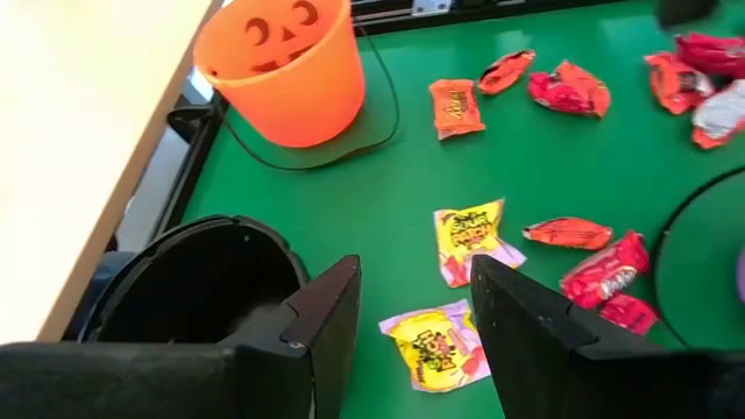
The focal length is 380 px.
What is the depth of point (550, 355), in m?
0.066
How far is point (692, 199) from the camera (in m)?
0.313
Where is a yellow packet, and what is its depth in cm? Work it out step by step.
Location: (431, 342)
Opposite edges: (422, 310), (447, 391)
Size in pixels = √((447 − 422)² + (391 − 310)²) = 85 px
Actual size ≈ 6.6 cm
Depth = focal length × actual size / size in pixels = 380 × 6.6 / 85 = 29.5 cm
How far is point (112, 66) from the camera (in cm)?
66.5
